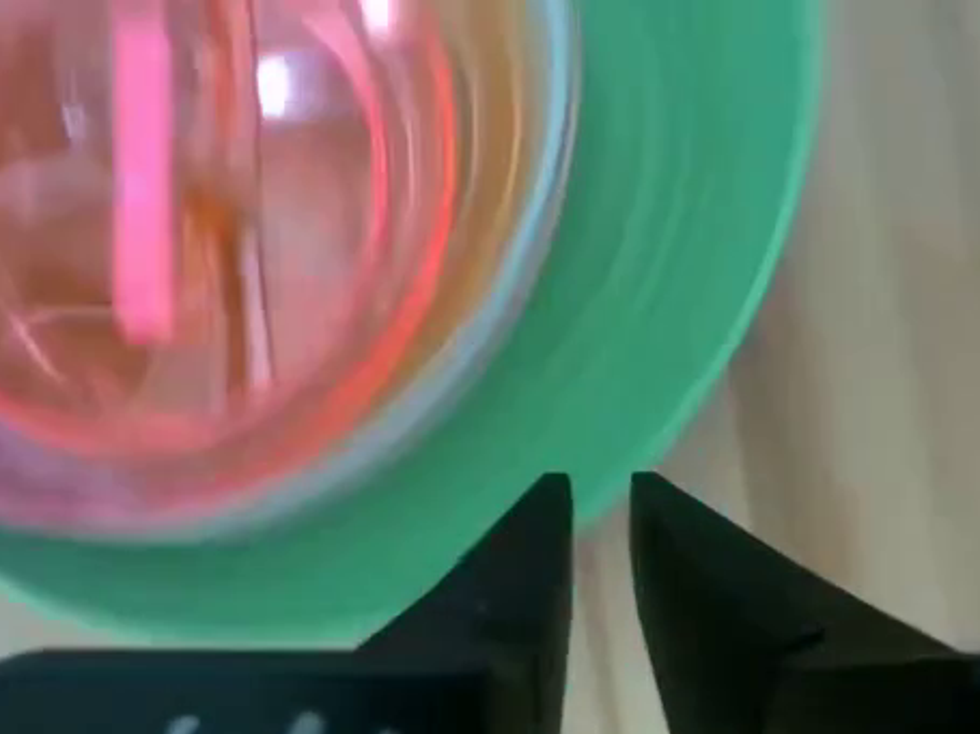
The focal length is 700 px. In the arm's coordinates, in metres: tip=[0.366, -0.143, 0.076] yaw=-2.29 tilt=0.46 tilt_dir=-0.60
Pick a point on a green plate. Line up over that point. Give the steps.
Green plate: at (733, 82)
Spot straight below the gripper: (590, 501)
Gap right in the picture ~ 0.034 m
Gap up in the picture ~ 0.095 m
Picture right, in the arm's axes = (cos(yaw), sin(yaw)) = (cos(-2.29), sin(-2.29)) = (-0.659, -0.752)
Picture up, in the arm's axes = (-sin(yaw), cos(yaw)) = (0.752, -0.659)
Move = gap right * picture right + gap up * picture up = 0.034 * (-0.659, -0.752) + 0.095 * (0.752, -0.659) = (0.049, -0.088) m
Goal = tip + move = (0.366, -0.143) + (0.049, -0.088) = (0.415, -0.231) m
Distance to move = sqrt(0.049**2 + (-0.088)**2) = 0.101 m
Already lined up (within 0.02 m)? 0.101 >= 0.02, so no
